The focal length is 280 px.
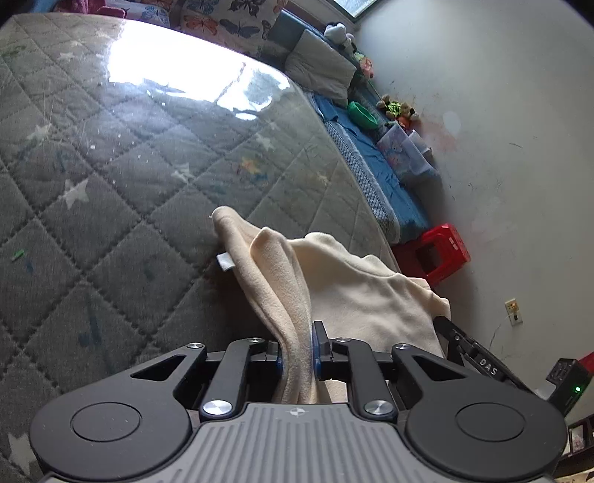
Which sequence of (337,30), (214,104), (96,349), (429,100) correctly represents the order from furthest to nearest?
(429,100) > (337,30) > (214,104) > (96,349)

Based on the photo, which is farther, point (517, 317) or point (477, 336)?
point (477, 336)

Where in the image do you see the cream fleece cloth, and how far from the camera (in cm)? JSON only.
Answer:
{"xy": [356, 297], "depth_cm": 21.1}

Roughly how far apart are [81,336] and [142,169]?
0.12 meters

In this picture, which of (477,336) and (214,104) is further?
(477,336)

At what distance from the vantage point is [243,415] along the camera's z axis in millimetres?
60

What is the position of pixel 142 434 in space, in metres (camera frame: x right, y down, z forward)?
(-0.037, 0.041, 0.048)

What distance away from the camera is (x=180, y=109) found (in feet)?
0.75

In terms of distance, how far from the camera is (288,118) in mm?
373

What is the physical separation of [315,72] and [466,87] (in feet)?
3.88

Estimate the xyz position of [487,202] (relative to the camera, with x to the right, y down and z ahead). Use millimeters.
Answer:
(1306, -411, 1551)

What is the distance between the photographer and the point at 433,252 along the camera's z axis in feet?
5.32

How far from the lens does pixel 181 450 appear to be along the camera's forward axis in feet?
0.15

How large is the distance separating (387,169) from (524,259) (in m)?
1.14

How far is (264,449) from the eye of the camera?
50 mm

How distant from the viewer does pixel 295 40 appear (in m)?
1.48

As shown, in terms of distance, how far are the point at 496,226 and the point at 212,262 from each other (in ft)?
6.41

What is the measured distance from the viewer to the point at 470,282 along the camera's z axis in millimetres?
1669
